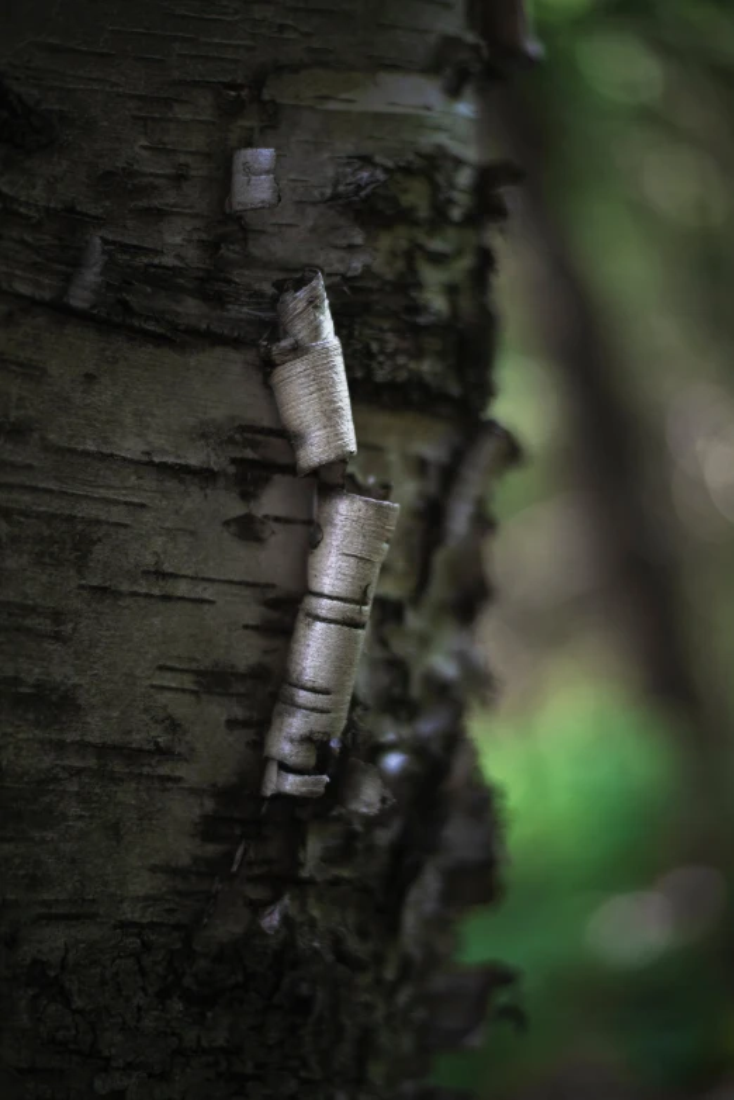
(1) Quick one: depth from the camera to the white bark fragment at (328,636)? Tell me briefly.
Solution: 46.3 cm or so.
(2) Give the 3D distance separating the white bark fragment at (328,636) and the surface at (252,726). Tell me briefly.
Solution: About 3.8 cm, straight-line.
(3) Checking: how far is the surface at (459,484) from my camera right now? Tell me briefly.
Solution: Estimated at 50.3 cm.
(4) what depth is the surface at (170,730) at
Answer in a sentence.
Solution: It's 46.2 cm away.
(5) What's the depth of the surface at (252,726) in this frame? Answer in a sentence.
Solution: Its depth is about 46.8 cm.
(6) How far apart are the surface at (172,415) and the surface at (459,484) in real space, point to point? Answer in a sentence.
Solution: My estimate is 10.4 cm.
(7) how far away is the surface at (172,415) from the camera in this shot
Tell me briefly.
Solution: Maybe 45.9 cm.
